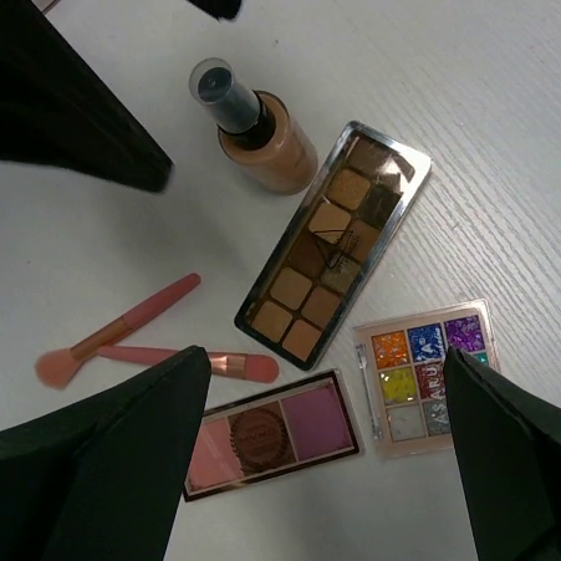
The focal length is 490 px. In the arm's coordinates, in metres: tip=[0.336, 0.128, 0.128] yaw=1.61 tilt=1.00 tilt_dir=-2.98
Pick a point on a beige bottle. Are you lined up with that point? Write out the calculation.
Beige bottle: pixel (261, 137)
Spot straight below the gripper: (371, 358)
Offset right in the image: about -0.043 m
Offset up in the image: about 0.099 m
Image right, in the arm's axes = (cos(yaw), sin(yaw)) = (cos(1.61), sin(1.61)) = (-0.039, 0.999)
Image up, in the arm's axes = (-sin(yaw), cos(yaw)) = (-0.999, -0.039)
Move = offset right * image right + offset up * image up = -0.043 * (-0.039, 0.999) + 0.099 * (-0.999, -0.039) = (-0.097, -0.047) m
Goal = tip + move = (0.336, 0.128) + (-0.097, -0.047) = (0.239, 0.081) m
Distance to move = sqrt((-0.097)^2 + (-0.047)^2) = 0.108 m
Lined up (within 0.02 m)? 0.108 >= 0.02, so no
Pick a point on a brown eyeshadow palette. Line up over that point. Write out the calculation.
Brown eyeshadow palette: pixel (352, 210)
Spot straight below the gripper: (371, 358)
Offset right in the image: about -0.011 m
Offset up in the image: about 0.079 m
Image right, in the arm's axes = (cos(yaw), sin(yaw)) = (cos(1.61), sin(1.61)) = (-0.039, 0.999)
Image up, in the arm's axes = (-sin(yaw), cos(yaw)) = (-0.999, -0.039)
Move = offset right * image right + offset up * image up = -0.011 * (-0.039, 0.999) + 0.079 * (-0.999, -0.039) = (-0.078, -0.014) m
Goal = tip + move = (0.336, 0.128) + (-0.078, -0.014) = (0.258, 0.114) m
Distance to move = sqrt((-0.078)^2 + (-0.014)^2) = 0.079 m
Lined up already (within 0.02 m)? 0.079 >= 0.02, so no
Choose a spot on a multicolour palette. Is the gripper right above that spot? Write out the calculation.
Multicolour palette: pixel (402, 351)
Spot straight below the gripper: (371, 358)
Offset right in the image: about 0.016 m
Offset up in the image: about 0.003 m
Image right, in the arm's axes = (cos(yaw), sin(yaw)) = (cos(1.61), sin(1.61)) = (-0.039, 0.999)
Image up, in the arm's axes = (-sin(yaw), cos(yaw)) = (-0.999, -0.039)
Move = offset right * image right + offset up * image up = 0.016 * (-0.039, 0.999) + 0.003 * (-0.999, -0.039) = (-0.004, 0.016) m
Goal = tip + move = (0.336, 0.128) + (-0.004, 0.016) = (0.332, 0.144) m
Distance to move = sqrt((-0.004)^2 + 0.016^2) = 0.016 m
Lined up (within 0.02 m)? 0.016 < 0.02, so yes
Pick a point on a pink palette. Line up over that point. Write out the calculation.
Pink palette: pixel (291, 428)
Spot straight below the gripper: (371, 358)
Offset right in the image: about -0.044 m
Offset up in the image: about -0.038 m
Image right, in the arm's axes = (cos(yaw), sin(yaw)) = (cos(1.61), sin(1.61)) = (-0.039, 0.999)
Image up, in the arm's axes = (-sin(yaw), cos(yaw)) = (-0.999, -0.039)
Move = offset right * image right + offset up * image up = -0.044 * (-0.039, 0.999) + (-0.038) * (-0.999, -0.039) = (0.040, -0.042) m
Goal = tip + move = (0.336, 0.128) + (0.040, -0.042) = (0.376, 0.086) m
Distance to move = sqrt(0.040^2 + (-0.042)^2) = 0.058 m
Lined up already (within 0.02 m)? 0.058 >= 0.02, so no
